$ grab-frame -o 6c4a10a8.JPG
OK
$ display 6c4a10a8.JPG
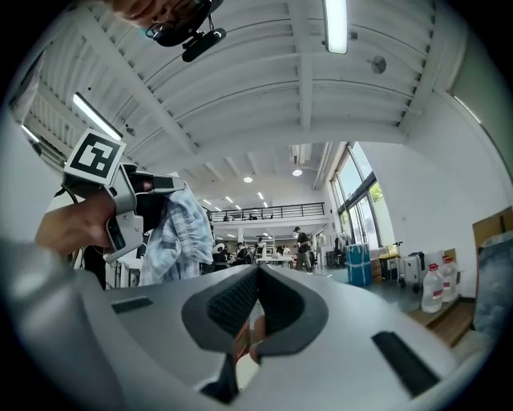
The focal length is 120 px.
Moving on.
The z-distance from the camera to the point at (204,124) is 5.3 ft.
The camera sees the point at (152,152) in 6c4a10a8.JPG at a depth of 6.4 ft.
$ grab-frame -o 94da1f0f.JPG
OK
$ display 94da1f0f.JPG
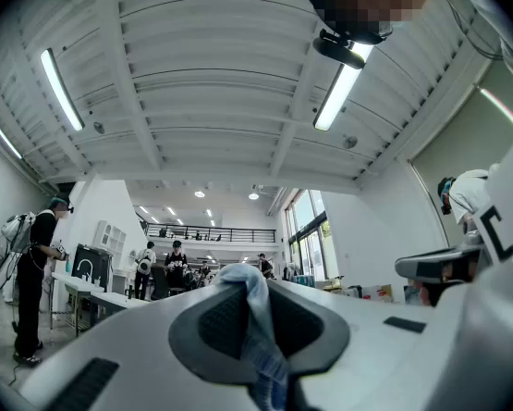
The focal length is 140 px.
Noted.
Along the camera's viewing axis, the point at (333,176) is 8.7 ft out.
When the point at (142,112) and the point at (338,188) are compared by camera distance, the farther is the point at (338,188).
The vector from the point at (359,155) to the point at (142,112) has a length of 11.2 ft.
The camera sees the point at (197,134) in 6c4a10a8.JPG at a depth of 5.8 ft.
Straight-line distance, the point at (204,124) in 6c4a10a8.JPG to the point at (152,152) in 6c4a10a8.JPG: 4.9 ft.
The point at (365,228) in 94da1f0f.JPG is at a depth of 8.2 ft.
